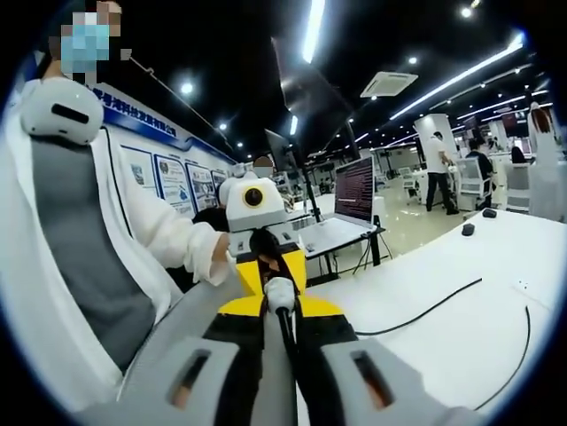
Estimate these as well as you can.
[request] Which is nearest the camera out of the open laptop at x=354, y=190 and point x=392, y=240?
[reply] The open laptop at x=354, y=190.
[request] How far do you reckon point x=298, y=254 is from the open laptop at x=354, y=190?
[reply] 59.8 cm.
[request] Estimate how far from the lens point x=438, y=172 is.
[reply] 250.2 cm.
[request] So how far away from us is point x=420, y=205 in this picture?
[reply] 361.8 cm.
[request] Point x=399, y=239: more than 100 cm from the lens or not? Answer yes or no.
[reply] Yes.
